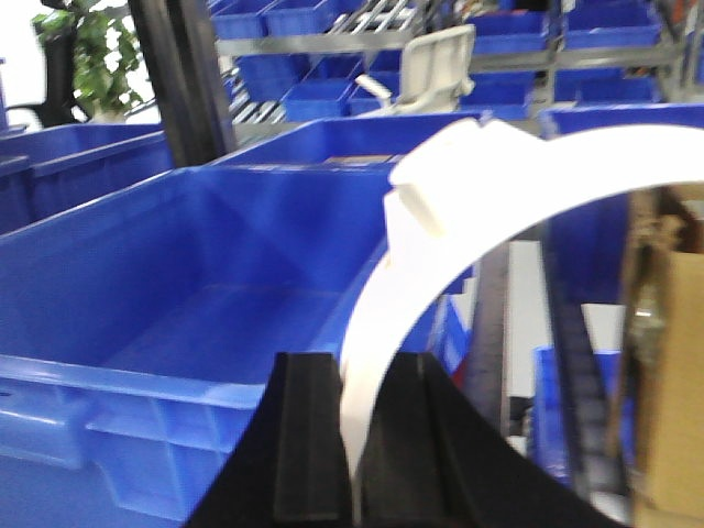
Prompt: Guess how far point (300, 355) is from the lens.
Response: 110 mm.

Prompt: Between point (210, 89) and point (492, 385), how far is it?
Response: About 696 mm.

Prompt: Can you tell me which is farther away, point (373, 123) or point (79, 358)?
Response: Point (373, 123) is more distant.

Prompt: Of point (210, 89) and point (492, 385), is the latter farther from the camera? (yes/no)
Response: No.

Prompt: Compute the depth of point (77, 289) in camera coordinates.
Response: Roughly 515 mm.

